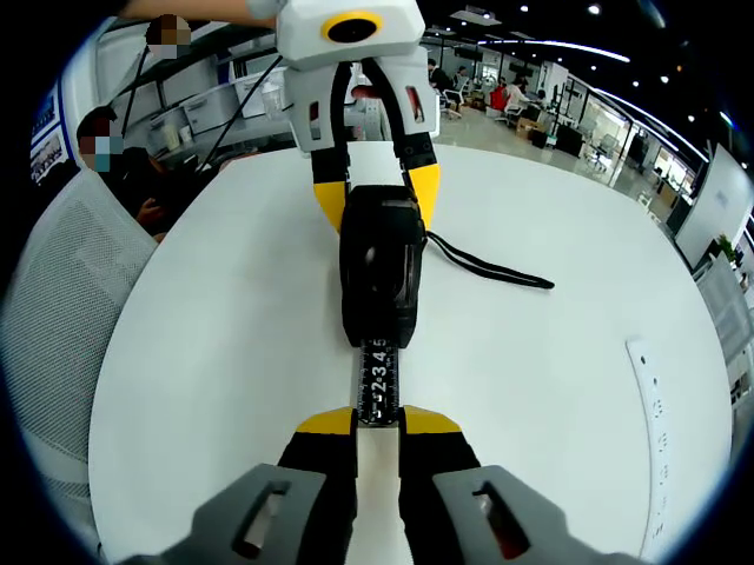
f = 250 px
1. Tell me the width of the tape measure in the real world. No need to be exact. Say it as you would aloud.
Two centimetres
